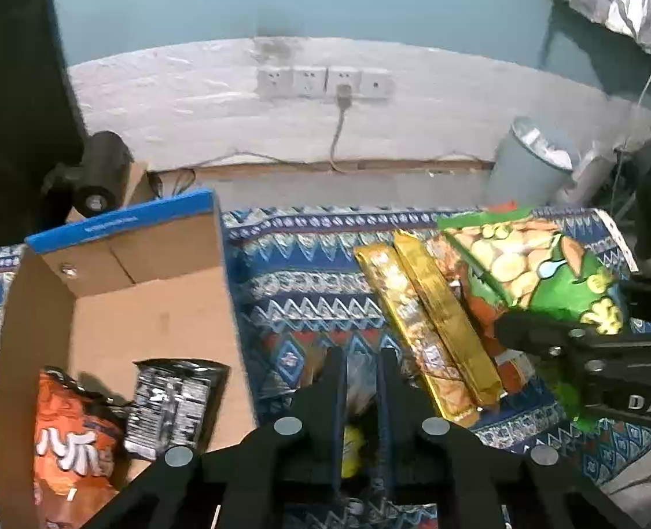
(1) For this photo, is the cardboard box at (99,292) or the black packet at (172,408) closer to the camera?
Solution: black packet
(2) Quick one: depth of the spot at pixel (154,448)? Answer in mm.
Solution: 244
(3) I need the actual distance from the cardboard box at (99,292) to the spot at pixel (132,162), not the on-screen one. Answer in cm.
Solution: 66.7
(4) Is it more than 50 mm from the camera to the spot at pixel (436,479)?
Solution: Yes
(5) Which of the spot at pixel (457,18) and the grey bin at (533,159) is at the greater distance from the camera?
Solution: grey bin at (533,159)
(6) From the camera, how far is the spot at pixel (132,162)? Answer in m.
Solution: 0.876
